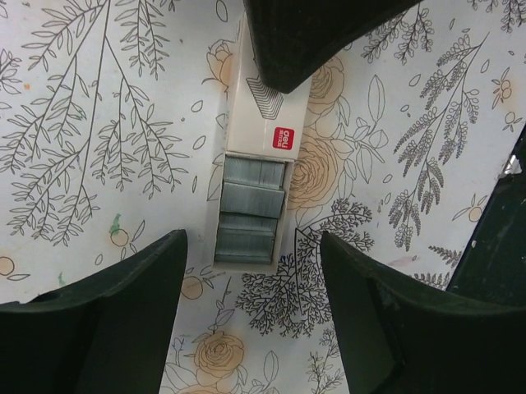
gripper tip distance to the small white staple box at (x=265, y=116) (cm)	6
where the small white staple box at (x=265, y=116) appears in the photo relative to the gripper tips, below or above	above
